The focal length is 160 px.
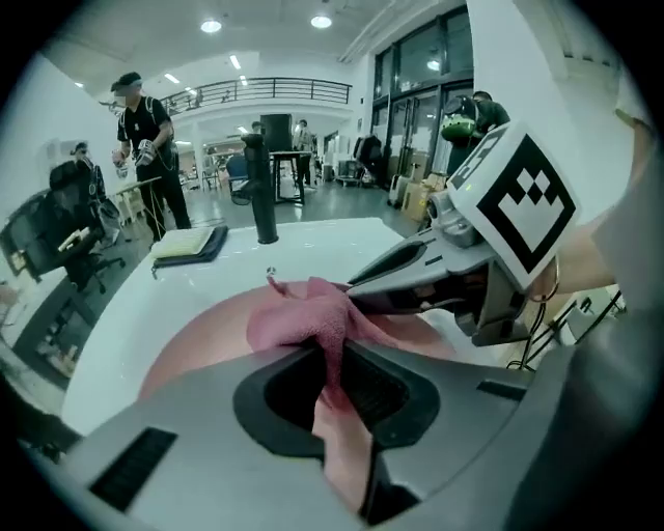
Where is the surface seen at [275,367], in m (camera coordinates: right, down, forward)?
(-0.025, 0.047, 0.062)

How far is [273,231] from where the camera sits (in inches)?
12.07

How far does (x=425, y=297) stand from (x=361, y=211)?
2460 millimetres

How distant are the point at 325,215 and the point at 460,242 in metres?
2.13

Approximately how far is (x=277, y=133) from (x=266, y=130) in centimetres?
14.7

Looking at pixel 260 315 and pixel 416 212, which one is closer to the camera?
pixel 260 315

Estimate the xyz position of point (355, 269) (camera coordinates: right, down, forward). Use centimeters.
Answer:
(4.5, 1.0, 27.5)

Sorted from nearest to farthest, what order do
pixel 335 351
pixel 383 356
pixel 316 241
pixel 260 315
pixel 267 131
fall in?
pixel 383 356 → pixel 335 351 → pixel 260 315 → pixel 316 241 → pixel 267 131

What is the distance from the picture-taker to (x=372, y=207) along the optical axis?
8.301 ft

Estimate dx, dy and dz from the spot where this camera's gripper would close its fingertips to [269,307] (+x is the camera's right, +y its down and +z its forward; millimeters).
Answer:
(-55, -19, 5)

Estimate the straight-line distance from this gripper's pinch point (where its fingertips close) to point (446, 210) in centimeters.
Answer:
13.8

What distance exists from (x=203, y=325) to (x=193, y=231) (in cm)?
26.7

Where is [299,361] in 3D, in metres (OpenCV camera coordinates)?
(-0.015, 0.050, 0.072)

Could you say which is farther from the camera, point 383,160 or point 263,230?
point 383,160

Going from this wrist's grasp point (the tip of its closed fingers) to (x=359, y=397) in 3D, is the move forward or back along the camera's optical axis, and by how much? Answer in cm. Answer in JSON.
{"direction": "back", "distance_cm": 3.1}

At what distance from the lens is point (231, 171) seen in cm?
222.0

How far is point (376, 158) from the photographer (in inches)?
140.34

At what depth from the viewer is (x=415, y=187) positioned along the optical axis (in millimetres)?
2086

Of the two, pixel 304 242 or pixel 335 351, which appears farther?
pixel 304 242

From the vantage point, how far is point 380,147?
3.42m

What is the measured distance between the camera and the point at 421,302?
0.388 ft

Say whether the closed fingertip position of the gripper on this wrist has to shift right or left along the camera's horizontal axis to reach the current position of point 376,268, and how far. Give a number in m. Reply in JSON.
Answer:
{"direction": "right", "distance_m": 0.043}

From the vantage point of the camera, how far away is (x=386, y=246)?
33.4cm

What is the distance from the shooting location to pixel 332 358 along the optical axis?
0.303ft

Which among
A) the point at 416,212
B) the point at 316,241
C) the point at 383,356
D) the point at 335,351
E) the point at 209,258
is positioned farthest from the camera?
the point at 416,212

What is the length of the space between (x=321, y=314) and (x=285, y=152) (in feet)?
7.42

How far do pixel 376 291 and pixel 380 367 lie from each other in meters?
0.08
